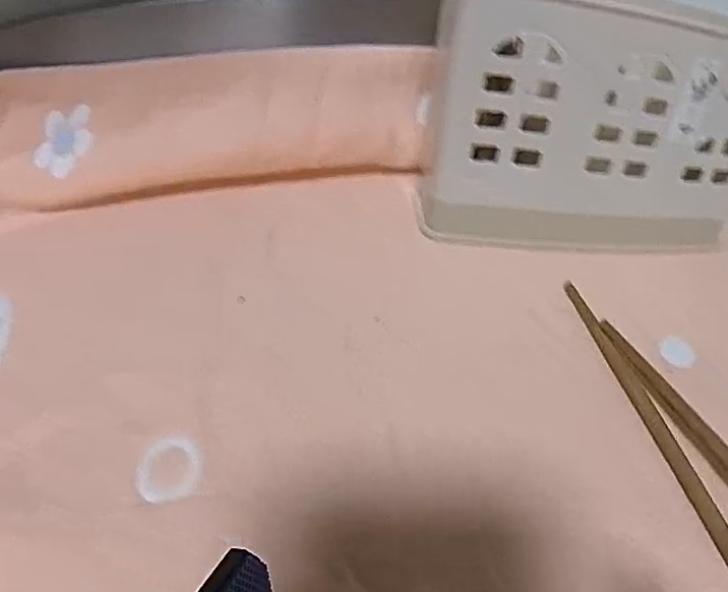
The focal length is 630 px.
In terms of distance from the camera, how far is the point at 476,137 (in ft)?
1.002

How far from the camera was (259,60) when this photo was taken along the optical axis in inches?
14.06

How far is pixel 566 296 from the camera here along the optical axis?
30.5 centimetres

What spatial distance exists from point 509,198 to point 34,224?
0.288m

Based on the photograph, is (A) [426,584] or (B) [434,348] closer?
(A) [426,584]

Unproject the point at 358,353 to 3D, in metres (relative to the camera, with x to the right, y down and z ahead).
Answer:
(-0.002, 0.024, 0.268)

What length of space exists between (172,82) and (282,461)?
0.249 metres

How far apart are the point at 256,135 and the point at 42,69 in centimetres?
15.4

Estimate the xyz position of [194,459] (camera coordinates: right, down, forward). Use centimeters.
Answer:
(-6.5, 5.7, 22.1)

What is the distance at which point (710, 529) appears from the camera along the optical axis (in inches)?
7.56

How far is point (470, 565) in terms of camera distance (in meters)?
0.187

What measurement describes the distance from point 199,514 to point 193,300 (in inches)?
4.65

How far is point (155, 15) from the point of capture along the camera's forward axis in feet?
1.121

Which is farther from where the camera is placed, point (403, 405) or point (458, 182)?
point (458, 182)

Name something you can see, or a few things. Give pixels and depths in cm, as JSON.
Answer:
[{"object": "peach towel", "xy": [361, 333], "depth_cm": 27.7}]

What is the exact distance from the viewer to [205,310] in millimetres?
289

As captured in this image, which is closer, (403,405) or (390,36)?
(403,405)

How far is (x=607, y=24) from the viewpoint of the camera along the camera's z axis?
261 millimetres
